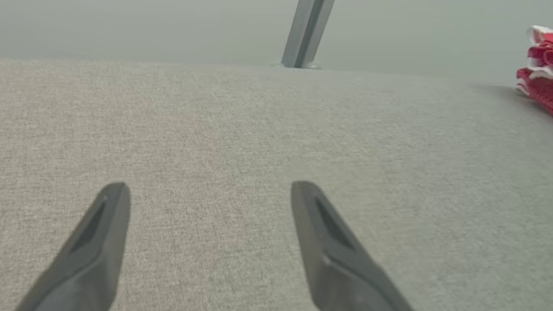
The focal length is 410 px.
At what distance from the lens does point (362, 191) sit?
23.1 centimetres

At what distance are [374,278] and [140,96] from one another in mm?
232

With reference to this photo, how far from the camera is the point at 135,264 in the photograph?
15.8cm

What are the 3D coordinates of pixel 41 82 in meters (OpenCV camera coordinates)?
(-0.161, -0.051, 0.261)

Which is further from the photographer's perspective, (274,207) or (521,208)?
(521,208)

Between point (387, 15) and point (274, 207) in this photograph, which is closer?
point (274, 207)

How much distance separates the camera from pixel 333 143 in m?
0.27

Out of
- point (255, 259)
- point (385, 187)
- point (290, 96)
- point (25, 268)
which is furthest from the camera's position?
point (290, 96)

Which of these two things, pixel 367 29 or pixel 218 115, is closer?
pixel 218 115

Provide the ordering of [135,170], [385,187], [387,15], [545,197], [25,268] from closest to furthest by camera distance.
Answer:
[25,268], [135,170], [385,187], [545,197], [387,15]

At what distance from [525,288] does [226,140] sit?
0.550 ft

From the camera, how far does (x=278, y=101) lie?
0.31m

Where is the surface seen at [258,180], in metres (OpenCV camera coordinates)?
(-0.010, 0.014, 0.219)

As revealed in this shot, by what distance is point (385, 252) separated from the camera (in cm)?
19.7

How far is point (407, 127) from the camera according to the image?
31.1 centimetres

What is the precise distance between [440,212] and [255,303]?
0.12 metres

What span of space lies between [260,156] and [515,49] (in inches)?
33.25

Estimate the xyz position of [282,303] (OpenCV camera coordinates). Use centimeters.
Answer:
(0.2, 5.9, 16.1)

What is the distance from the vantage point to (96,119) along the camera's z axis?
23.5 cm

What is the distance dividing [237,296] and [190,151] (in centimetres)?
9.5

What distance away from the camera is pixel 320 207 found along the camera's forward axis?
0.10m

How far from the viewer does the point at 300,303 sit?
0.536 ft

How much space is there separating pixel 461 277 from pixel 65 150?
205mm
